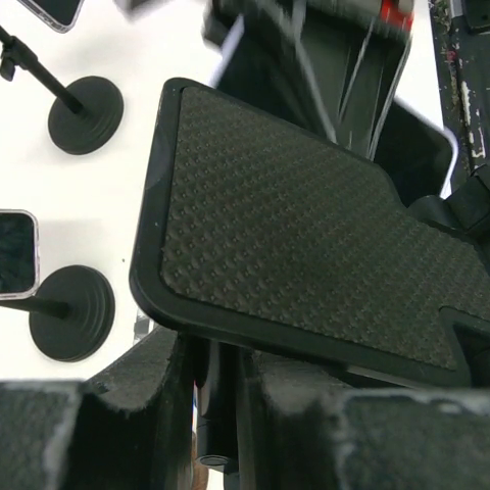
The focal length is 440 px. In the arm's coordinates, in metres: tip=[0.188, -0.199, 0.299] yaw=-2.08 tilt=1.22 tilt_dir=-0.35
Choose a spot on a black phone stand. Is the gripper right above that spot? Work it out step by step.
Black phone stand: at (71, 303)
Spot straight below the gripper: (340, 352)
Offset right in the picture: about -0.291 m
Offset up in the picture: about 0.061 m
Picture right, in the arm's axes = (cos(yaw), sin(yaw)) = (cos(-2.08), sin(-2.08)) = (-0.487, -0.873)
Picture up, in the arm's axes = (-sin(yaw), cos(yaw)) = (0.873, -0.487)
Move = offset right * picture right + offset up * picture up = -0.291 * (-0.487, -0.873) + 0.061 * (0.873, -0.487) = (0.195, 0.224) m
Target = tip + move = (0.188, -0.199) + (0.195, 0.224) = (0.383, 0.025) m
Length of the move = sqrt(0.195^2 + 0.224^2) = 0.297 m
Lined up (within 0.02 m)? 0.297 >= 0.02, so no
